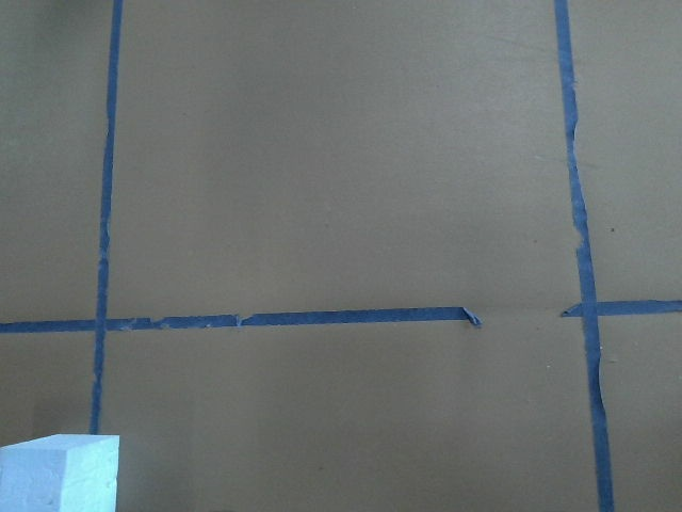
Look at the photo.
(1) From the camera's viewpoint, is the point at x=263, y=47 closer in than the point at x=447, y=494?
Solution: No.
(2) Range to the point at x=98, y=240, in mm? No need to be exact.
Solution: About 439 mm.
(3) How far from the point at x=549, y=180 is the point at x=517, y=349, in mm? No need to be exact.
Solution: About 130 mm.
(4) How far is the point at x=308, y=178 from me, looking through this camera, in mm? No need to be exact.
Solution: About 412 mm.
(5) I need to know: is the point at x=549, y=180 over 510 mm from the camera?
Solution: No.
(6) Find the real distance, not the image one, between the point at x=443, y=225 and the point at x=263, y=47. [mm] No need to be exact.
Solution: About 226 mm.
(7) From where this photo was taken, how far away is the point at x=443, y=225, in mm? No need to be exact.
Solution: About 386 mm.
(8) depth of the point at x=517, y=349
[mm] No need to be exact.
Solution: About 363 mm.
